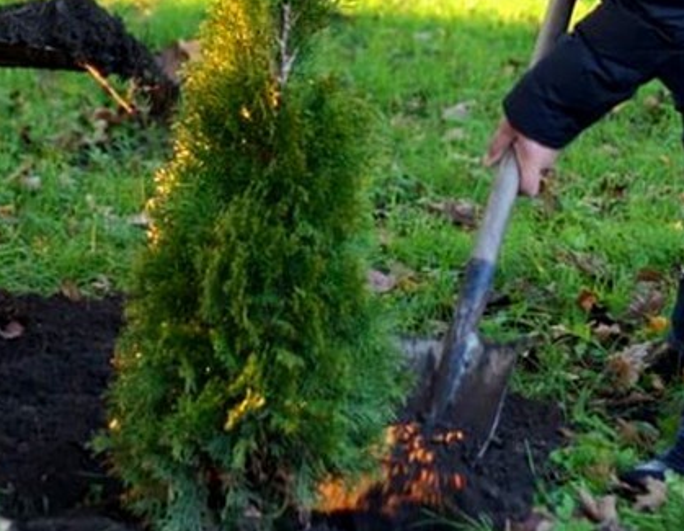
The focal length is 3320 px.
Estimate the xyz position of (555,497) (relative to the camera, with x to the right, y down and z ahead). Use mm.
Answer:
(514, 558, 7996)

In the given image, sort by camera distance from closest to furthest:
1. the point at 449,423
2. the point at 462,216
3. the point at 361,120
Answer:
the point at 361,120
the point at 449,423
the point at 462,216

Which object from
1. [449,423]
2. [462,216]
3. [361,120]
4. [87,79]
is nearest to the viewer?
[361,120]

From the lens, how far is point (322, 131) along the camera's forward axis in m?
6.90

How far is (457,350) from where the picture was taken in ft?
27.8

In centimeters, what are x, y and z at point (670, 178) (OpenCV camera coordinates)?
(126, -33, 1279)

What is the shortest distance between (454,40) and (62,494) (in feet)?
27.5

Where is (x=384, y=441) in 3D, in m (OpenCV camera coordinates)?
(0.09, 0.39, 7.39)

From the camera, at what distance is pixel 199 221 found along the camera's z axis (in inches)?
274

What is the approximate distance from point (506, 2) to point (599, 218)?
18.0ft

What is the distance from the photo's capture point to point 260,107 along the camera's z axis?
22.7ft

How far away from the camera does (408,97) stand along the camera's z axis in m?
14.5

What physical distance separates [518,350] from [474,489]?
915 millimetres

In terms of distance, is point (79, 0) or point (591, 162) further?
point (591, 162)

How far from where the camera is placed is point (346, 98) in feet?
22.9

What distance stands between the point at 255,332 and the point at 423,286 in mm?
3762

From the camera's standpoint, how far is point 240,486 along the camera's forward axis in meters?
7.12

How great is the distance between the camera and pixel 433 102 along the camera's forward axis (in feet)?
47.3

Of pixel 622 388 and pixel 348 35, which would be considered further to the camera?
pixel 348 35

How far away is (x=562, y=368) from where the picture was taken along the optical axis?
9730mm

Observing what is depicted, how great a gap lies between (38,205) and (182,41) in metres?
3.14

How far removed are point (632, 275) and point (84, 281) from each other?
5.94 ft
